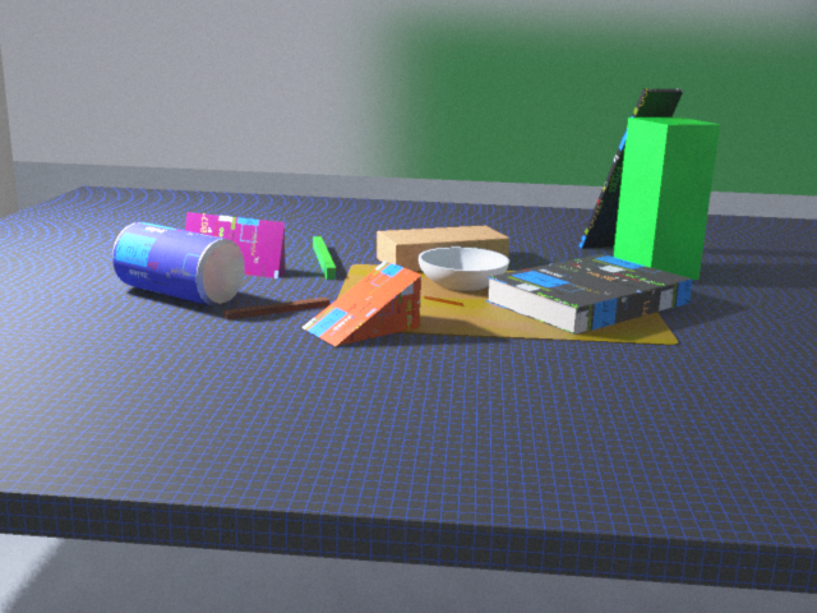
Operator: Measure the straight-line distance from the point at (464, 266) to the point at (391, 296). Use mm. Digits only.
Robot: 217
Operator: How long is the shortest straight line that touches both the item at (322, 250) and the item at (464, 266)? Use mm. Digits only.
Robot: 90
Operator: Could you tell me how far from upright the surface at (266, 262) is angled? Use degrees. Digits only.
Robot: 19
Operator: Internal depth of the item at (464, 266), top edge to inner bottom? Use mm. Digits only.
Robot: 24
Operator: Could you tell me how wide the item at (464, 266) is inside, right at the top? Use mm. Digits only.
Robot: 92
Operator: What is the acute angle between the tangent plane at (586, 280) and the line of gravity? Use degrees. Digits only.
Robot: 90
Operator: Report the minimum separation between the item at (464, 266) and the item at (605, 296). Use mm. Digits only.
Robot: 14
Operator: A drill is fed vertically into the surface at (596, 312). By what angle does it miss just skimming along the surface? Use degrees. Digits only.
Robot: 0
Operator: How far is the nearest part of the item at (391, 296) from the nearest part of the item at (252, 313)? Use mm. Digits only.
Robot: 45
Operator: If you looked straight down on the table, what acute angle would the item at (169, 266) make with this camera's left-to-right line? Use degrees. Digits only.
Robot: 31
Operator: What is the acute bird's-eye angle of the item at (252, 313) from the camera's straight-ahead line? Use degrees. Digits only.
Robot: 60
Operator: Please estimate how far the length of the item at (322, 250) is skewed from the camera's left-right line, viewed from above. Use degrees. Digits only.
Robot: 78
